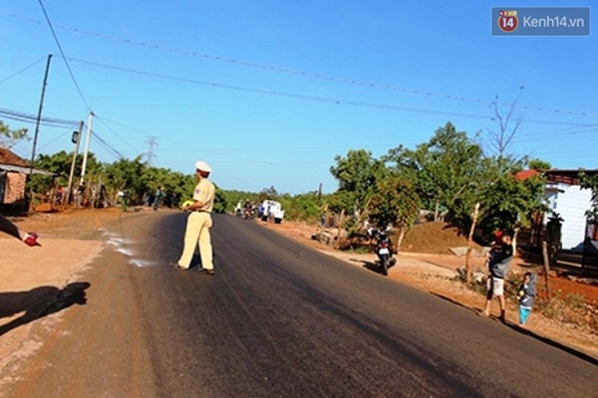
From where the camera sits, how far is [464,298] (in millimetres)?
13117

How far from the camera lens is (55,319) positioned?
545 cm

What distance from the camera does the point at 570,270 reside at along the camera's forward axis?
2123 cm

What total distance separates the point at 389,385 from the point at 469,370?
1284 mm

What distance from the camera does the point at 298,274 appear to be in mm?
11156

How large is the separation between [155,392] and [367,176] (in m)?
37.7

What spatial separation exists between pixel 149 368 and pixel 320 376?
4.67 feet

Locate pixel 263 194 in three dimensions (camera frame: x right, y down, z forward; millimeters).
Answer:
(-4822, -611, 71750)

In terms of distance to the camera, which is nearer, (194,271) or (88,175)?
(194,271)

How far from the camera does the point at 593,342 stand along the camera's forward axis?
939 centimetres

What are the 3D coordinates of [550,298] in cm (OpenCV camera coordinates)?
(616, 243, 1289)

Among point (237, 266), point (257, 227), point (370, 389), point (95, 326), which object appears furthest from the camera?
point (257, 227)

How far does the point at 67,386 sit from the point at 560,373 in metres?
5.13

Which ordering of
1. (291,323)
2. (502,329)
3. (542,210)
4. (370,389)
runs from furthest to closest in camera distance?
(542,210)
(502,329)
(291,323)
(370,389)

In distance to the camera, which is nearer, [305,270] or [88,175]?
[305,270]

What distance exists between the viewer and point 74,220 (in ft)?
66.0

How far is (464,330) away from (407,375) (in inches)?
124

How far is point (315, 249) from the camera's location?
2286 cm

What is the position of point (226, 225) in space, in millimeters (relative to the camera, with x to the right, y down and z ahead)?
(-3712, 1357, 27047)

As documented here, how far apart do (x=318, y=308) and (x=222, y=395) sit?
359 cm

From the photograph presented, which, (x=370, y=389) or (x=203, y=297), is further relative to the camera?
(x=203, y=297)

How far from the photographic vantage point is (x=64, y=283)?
23.9 feet

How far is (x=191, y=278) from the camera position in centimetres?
855
